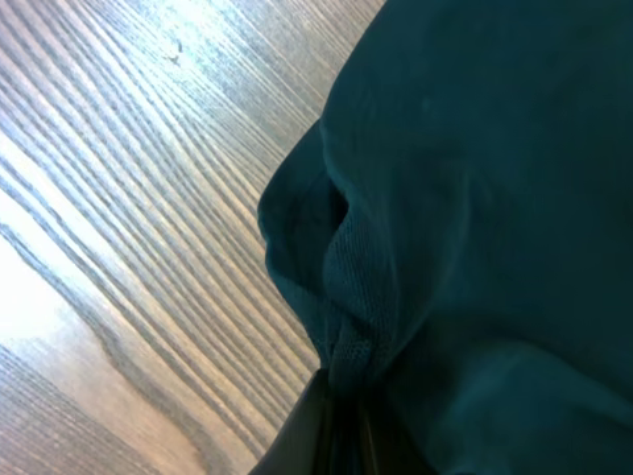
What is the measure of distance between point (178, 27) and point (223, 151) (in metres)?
0.066

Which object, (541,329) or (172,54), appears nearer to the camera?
(172,54)

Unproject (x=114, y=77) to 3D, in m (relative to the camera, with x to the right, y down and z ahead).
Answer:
(-0.102, -0.081, 0.225)

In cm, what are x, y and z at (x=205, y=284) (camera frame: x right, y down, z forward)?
(-6.1, 2.6, 24.0)

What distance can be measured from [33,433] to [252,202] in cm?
17.1

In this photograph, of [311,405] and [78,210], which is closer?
[311,405]

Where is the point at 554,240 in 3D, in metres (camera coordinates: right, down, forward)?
(0.185, 0.003, 0.317)

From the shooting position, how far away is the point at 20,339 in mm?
235

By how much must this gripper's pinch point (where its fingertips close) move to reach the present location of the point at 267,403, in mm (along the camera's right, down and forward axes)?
(-35, 62, 156)

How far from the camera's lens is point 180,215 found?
0.772 ft

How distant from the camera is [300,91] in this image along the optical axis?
23.4cm

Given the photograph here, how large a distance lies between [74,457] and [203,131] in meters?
0.192

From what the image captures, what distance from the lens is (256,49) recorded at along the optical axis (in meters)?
0.230

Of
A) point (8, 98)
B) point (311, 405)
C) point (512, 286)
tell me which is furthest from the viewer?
point (512, 286)

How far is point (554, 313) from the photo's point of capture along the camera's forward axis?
1.058ft

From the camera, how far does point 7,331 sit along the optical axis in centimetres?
23.4

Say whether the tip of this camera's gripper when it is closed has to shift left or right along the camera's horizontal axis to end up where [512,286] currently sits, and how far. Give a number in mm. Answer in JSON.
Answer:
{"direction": "right", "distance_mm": 145}

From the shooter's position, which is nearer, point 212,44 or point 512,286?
point 212,44

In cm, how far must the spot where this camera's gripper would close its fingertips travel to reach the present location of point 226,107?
17.9

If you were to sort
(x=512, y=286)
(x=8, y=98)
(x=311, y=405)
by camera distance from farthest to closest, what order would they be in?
(x=512, y=286)
(x=8, y=98)
(x=311, y=405)

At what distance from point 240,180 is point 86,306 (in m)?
0.106

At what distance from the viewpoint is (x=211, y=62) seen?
228 mm

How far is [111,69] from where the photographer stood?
22.4 centimetres

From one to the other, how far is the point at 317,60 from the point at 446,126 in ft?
0.409

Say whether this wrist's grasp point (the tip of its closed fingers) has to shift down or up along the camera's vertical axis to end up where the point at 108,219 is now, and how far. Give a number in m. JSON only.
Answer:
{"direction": "up", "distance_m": 0.043}

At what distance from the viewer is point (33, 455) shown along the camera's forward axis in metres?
0.242

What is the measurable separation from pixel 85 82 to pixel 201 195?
7.9 cm
